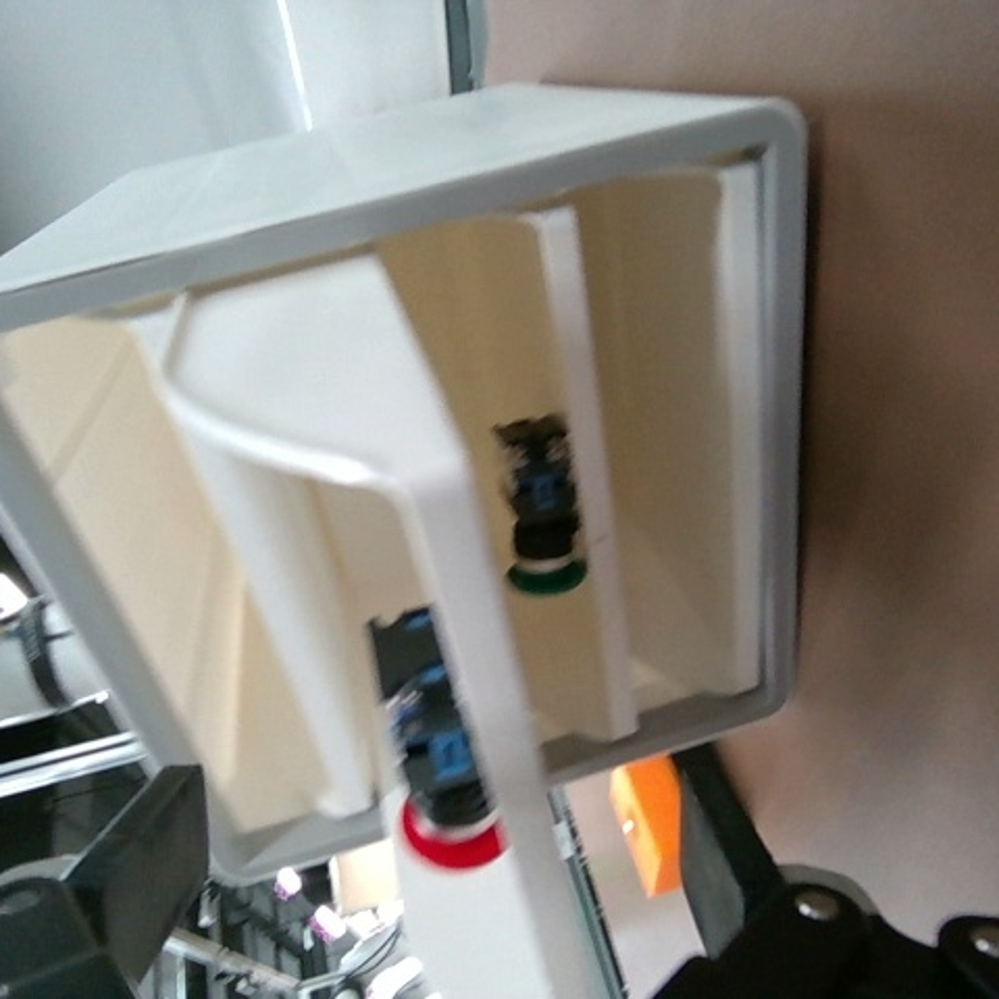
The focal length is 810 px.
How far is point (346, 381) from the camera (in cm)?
17.5
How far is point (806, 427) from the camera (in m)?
0.325
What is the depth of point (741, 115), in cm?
25.7
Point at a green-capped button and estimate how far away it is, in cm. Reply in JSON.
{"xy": [544, 540], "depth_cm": 37.0}
